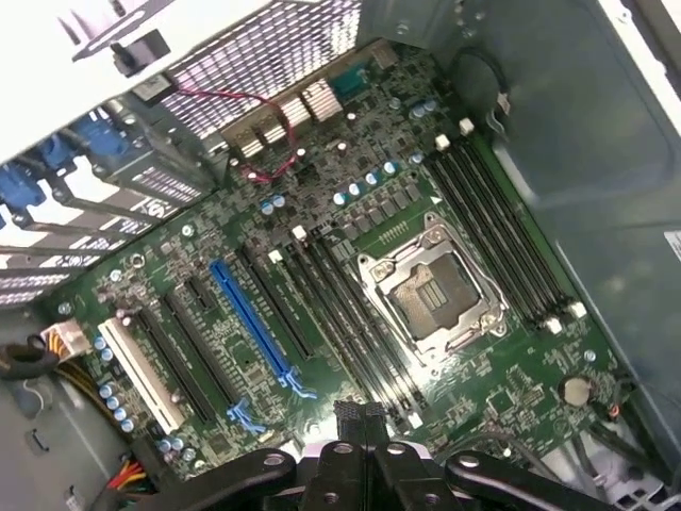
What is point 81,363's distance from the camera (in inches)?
11.39

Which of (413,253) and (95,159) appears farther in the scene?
(413,253)

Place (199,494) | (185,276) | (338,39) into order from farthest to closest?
(185,276) → (338,39) → (199,494)

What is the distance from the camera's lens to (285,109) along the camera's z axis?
268 mm

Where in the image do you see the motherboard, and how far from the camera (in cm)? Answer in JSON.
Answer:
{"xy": [318, 289], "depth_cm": 29.4}

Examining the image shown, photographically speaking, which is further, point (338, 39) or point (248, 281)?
point (248, 281)

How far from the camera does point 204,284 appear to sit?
0.29 metres

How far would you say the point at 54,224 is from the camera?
199 millimetres

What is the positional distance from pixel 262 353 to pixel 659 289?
0.24 meters

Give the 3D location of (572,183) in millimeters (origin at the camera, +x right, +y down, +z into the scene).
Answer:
(138, -45, 246)

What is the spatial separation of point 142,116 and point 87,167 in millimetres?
33

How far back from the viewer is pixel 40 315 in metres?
0.29

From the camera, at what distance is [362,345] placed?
296 mm

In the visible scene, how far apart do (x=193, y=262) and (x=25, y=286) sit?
0.10 metres

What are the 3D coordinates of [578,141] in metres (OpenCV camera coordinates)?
(0.127, -0.064, 0.221)

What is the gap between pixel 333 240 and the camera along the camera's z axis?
0.974 feet

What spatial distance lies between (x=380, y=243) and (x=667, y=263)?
164 mm

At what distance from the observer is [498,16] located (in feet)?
0.71
